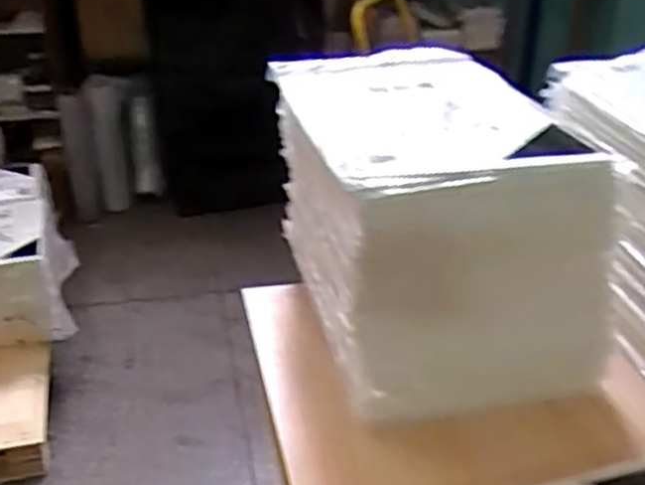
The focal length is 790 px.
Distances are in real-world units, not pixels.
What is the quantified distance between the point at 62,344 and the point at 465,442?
1.779 m

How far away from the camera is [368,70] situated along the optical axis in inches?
44.27

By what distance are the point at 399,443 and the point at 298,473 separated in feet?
0.360

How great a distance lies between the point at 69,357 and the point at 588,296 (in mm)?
1853

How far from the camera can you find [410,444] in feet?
2.656

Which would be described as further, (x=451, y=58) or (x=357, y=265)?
(x=451, y=58)

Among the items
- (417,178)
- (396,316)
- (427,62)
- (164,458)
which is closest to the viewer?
(417,178)

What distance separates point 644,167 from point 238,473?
1.420 m

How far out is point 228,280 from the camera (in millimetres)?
2660

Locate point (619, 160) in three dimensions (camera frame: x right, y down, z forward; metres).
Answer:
(0.298, -0.082, 0.793)

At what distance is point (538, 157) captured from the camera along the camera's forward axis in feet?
2.609

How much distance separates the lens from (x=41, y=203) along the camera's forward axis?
2530 millimetres

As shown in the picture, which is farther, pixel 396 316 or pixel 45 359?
pixel 45 359

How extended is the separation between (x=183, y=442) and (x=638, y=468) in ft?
4.801

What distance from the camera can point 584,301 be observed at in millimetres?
823

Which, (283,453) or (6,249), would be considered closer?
(283,453)

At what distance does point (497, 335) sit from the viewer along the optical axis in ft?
2.813

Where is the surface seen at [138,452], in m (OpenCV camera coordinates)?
(-0.463, 0.528, 1.982)

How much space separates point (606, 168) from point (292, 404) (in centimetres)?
41.1

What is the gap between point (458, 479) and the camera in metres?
0.785

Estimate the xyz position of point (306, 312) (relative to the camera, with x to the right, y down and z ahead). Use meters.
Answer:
(-0.021, 0.091, 1.027)

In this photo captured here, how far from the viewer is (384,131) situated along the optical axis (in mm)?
1175

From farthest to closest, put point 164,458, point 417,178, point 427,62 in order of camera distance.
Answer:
point 164,458 > point 427,62 > point 417,178
